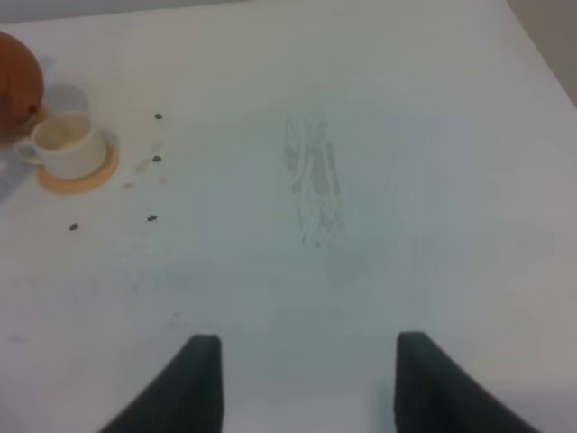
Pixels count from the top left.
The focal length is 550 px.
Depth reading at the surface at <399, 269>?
The depth is 43.2cm.
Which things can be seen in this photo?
A white cup on a round tan coaster, a brown rounded object, several small dark pieces and two dark gripper fingers are visible on or above a pale surface.
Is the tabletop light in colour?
Yes, it is.
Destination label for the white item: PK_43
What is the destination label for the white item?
PK_43
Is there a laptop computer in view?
No, there is not.
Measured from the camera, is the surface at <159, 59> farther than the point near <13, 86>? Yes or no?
yes
